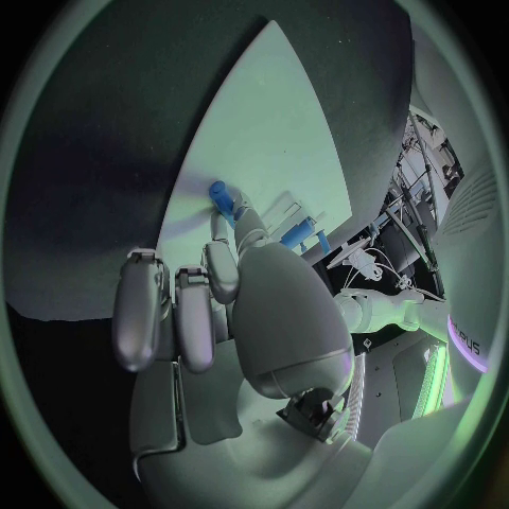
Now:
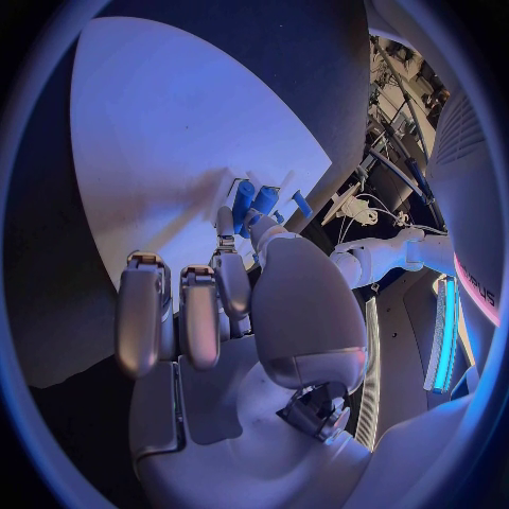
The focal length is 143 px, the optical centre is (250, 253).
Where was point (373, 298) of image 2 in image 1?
[363, 354]
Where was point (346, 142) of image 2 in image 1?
[368, 198]
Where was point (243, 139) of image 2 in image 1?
[303, 174]
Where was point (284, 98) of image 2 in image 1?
[338, 153]
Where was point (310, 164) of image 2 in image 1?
[337, 210]
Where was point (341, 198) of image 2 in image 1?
[350, 248]
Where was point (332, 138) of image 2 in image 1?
[359, 192]
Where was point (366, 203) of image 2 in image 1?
[373, 258]
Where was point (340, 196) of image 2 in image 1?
[350, 246]
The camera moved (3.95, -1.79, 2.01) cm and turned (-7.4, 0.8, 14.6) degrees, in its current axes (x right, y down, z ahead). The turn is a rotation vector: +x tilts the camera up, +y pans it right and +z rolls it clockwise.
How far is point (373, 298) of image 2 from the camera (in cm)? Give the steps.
Same point in image 1: (363, 354)
Lens distortion: too large to triangulate
Depth by eye ≈ 245.9 cm
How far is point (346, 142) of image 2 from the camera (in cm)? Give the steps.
Same point in image 1: (368, 198)
Lens distortion: too large to triangulate
Depth by eye ≈ 24.9 cm
